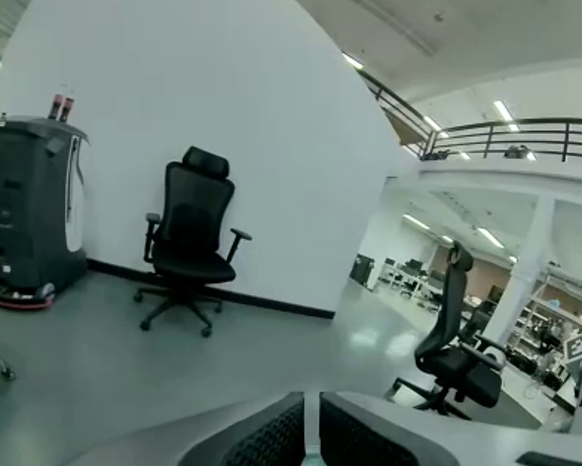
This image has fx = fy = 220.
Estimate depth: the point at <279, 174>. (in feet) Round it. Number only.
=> 6
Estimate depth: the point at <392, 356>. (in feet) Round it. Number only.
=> 6
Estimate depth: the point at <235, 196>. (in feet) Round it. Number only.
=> 6
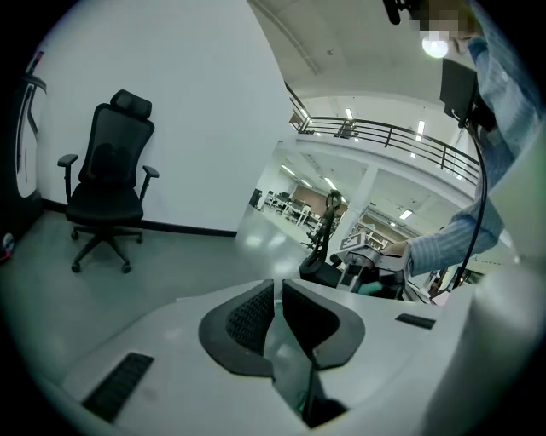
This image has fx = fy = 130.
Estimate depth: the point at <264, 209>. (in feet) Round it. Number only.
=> 18
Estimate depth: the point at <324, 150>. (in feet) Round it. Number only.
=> 10
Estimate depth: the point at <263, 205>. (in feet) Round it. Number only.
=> 18
